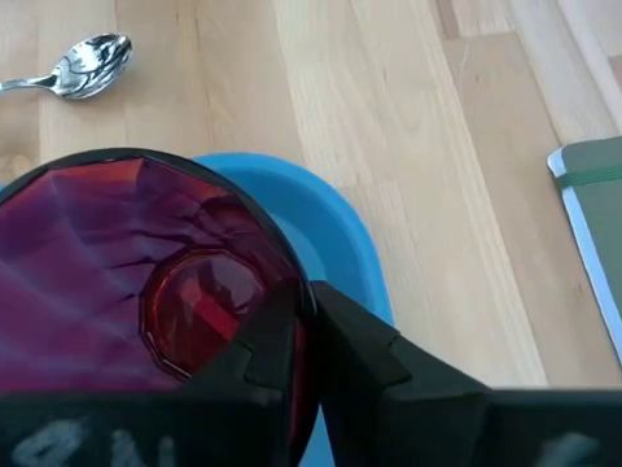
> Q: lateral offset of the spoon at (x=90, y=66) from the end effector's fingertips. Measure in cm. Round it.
Left: 10 cm
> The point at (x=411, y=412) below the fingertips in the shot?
Yes
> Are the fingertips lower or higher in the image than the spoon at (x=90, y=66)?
Lower
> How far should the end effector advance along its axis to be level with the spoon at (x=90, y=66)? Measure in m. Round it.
Roughly 0.14 m
